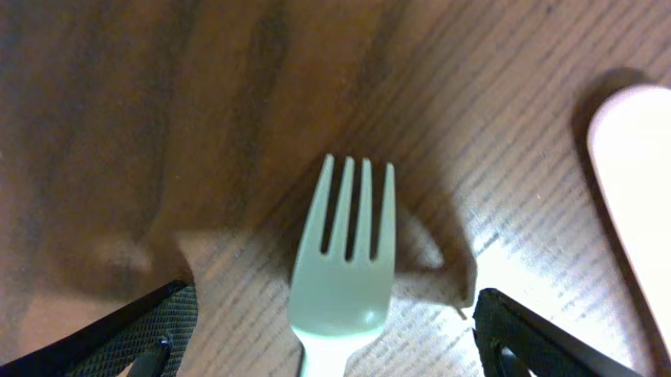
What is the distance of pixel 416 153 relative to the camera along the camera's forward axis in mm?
85

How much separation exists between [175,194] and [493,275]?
0.089 metres

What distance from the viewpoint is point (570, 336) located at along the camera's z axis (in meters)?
0.067

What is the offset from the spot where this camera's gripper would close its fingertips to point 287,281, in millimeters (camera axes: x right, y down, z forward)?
(-12, -8, 0)

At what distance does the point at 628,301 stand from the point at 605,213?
0.104ft

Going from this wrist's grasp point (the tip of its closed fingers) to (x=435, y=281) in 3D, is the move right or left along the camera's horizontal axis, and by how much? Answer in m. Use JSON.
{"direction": "right", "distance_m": 0.030}

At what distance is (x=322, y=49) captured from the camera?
7.7 cm

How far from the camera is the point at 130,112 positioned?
80 millimetres

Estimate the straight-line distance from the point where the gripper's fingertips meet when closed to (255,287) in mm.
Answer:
22

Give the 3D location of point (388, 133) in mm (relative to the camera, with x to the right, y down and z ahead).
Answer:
(14, -13, 83)

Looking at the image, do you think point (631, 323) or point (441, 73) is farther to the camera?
point (631, 323)

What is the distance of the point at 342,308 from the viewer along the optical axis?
8.5 centimetres

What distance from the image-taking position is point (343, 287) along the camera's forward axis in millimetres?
85

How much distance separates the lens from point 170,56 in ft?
0.251

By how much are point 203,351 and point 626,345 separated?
5.15 inches

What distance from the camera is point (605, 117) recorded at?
80 mm

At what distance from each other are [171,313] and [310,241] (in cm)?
4.2

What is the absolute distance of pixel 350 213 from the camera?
8.7cm

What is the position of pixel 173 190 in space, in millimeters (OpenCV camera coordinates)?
(-40, 1, 86)

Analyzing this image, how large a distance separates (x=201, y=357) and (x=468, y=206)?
0.090m

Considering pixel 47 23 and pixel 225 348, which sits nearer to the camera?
pixel 47 23

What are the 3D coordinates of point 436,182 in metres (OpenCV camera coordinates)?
(0.027, -0.001, 0.087)

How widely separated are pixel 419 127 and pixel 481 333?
2.46 inches

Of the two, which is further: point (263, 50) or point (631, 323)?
point (631, 323)
